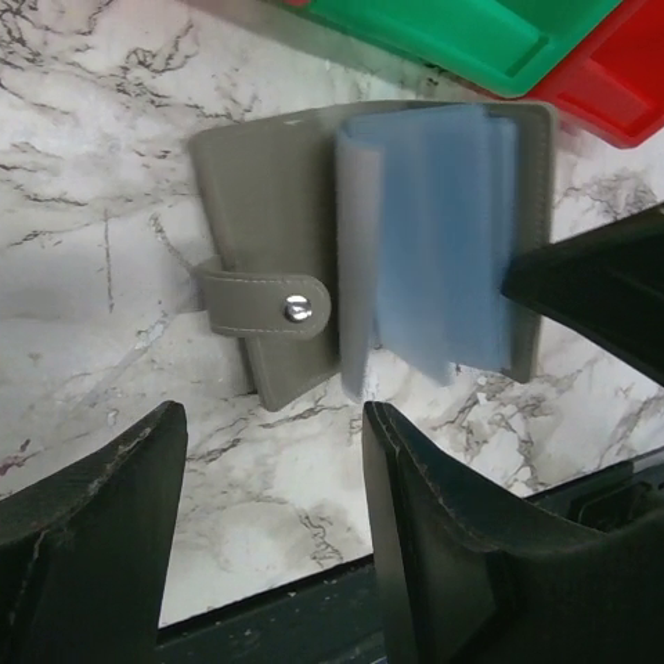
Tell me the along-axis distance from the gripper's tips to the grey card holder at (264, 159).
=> 105 millimetres in the pointing direction.
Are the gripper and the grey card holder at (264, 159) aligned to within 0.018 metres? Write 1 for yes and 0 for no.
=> 1
